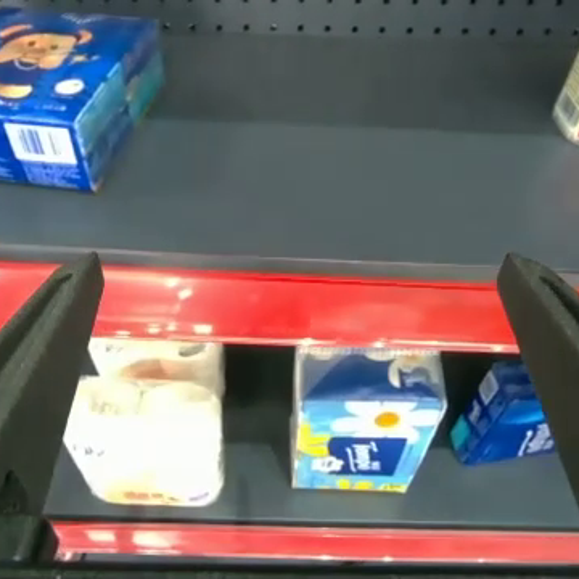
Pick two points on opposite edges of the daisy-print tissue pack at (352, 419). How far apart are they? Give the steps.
True span ≈ 13.7 cm
Edge pixels: (295, 418), (438, 421)
Span in pixels = √((438 - 295)² + (421 - 418)²) = 143 px
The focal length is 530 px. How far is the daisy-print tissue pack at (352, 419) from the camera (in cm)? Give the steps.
Distance = focal length × true span / span in pixels = 530 × 13.7 / 143 = 50.8 cm
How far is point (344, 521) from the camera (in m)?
0.610
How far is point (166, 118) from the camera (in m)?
0.389
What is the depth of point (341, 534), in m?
0.606
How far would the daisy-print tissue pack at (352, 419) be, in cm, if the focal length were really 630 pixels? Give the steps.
Distance = focal length × true span / span in pixels = 630 × 13.7 / 143 = 60.4 cm
